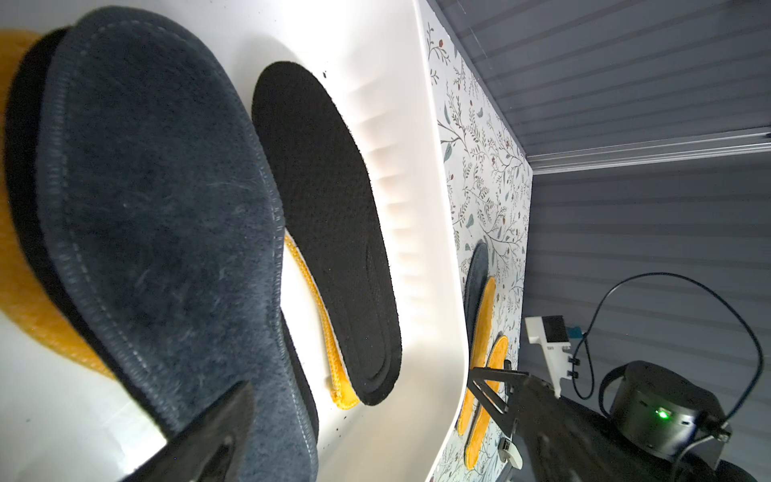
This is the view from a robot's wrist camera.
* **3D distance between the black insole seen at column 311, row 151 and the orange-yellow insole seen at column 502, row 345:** 21 in.
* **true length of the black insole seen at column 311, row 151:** 9 in.
